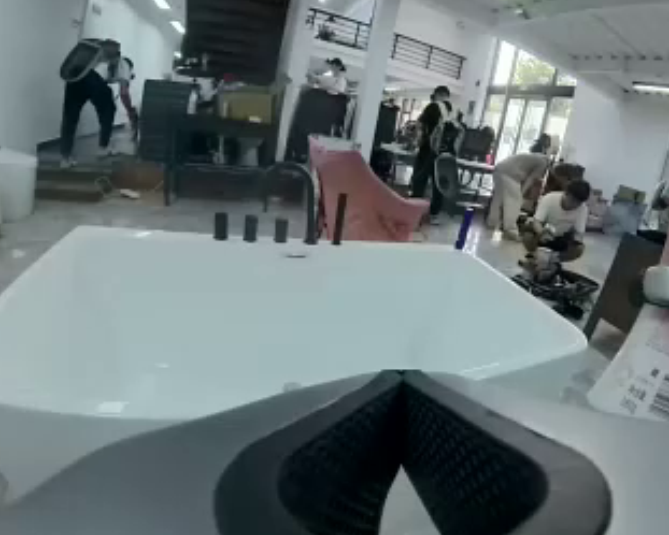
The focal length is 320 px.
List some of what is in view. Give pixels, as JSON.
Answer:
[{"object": "bathtub", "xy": [97, 346]}]

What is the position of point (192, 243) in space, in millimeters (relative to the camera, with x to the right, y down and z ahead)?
(-472, -69, 1072)

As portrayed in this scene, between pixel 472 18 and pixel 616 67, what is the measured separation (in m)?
2.508

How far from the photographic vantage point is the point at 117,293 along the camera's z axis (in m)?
0.965

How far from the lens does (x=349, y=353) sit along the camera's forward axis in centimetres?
126.4

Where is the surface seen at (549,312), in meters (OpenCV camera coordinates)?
(0.697, 0.174, 0.939)

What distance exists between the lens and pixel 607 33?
256.7 cm

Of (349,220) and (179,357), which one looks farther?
(349,220)

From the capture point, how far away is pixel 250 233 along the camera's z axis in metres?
1.123

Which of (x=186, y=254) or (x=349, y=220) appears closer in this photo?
(x=186, y=254)

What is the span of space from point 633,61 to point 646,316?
569.0 cm

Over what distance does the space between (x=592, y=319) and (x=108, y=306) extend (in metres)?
2.438

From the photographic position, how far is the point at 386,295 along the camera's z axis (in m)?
1.251

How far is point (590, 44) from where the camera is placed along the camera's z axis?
304.7 cm

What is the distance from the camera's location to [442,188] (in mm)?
3416

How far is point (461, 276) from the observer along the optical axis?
1.288 m

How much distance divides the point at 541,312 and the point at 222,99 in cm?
339.4

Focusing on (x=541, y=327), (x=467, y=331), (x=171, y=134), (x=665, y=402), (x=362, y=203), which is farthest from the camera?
(x=171, y=134)
